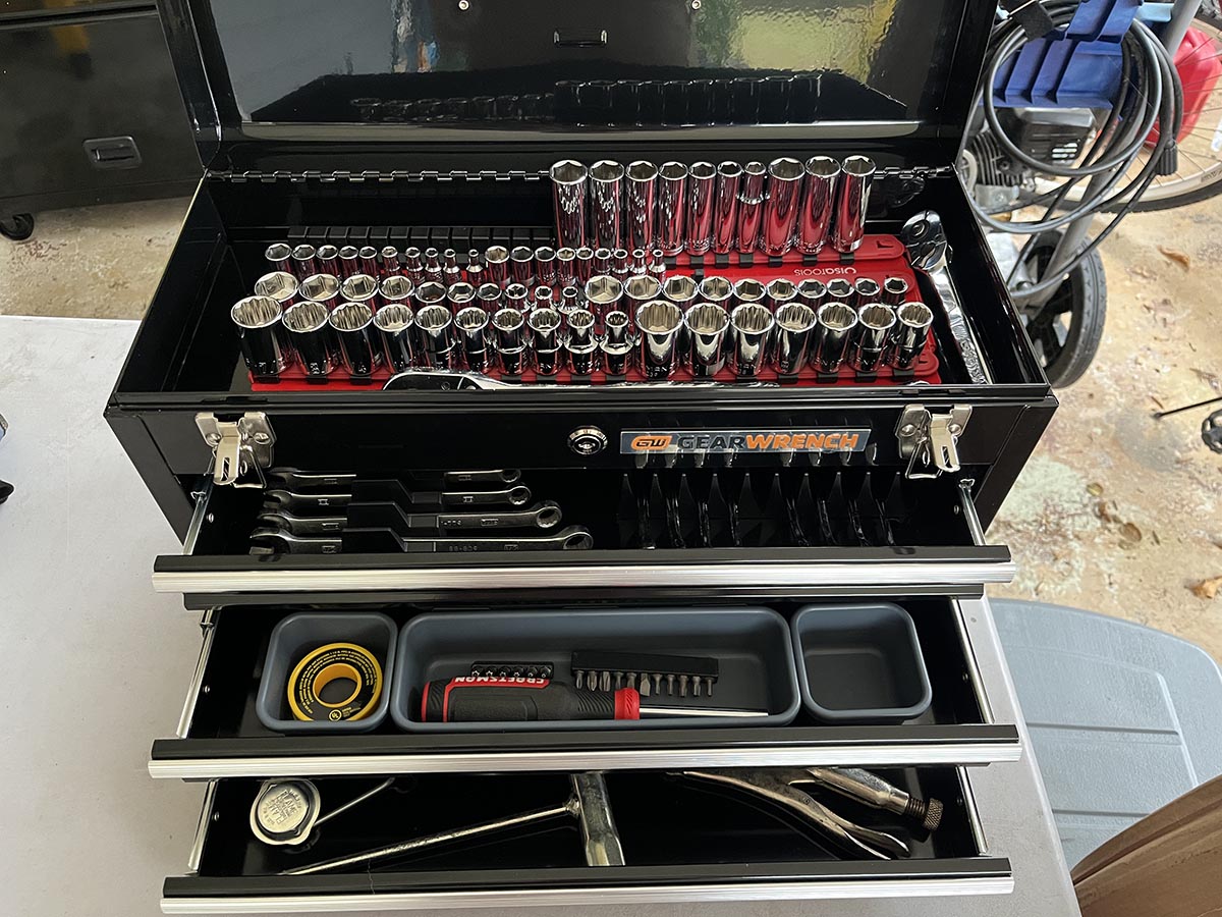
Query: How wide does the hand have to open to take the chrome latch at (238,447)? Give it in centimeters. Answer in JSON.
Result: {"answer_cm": 3.6}
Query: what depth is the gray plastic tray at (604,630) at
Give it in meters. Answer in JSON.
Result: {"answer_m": 0.733}
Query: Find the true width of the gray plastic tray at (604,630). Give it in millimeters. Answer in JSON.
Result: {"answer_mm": 66}
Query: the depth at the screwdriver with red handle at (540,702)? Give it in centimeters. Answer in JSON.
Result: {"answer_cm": 69.9}
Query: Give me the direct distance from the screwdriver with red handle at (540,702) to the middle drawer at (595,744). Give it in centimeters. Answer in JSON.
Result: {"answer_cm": 6.2}
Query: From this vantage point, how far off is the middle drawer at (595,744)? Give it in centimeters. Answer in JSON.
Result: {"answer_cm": 64.6}
